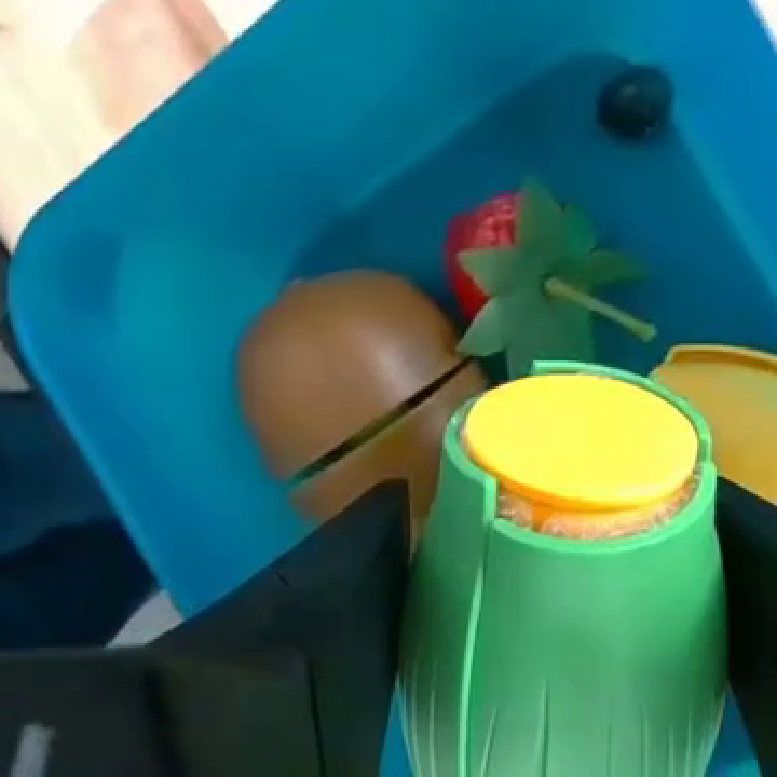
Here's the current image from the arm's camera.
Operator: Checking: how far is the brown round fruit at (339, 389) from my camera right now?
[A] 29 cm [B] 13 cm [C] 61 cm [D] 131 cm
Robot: B
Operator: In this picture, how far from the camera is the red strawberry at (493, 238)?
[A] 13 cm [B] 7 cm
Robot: A
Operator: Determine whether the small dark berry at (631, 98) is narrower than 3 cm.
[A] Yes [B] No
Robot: A
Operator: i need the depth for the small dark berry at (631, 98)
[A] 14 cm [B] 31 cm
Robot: A
